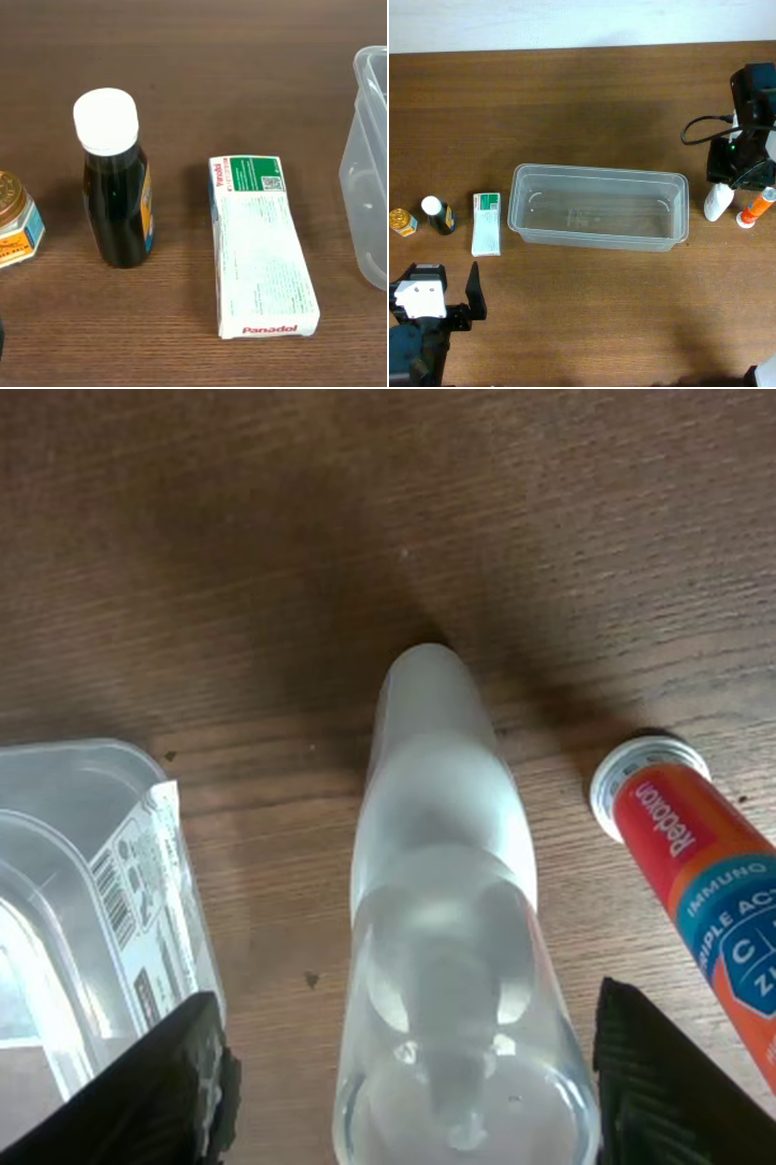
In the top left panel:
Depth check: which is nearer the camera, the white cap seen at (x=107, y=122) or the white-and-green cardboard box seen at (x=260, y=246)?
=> white cap
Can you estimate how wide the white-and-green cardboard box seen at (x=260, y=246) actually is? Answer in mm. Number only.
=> 51
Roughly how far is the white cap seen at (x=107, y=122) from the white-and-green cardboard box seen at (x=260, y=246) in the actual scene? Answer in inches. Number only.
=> 4.5
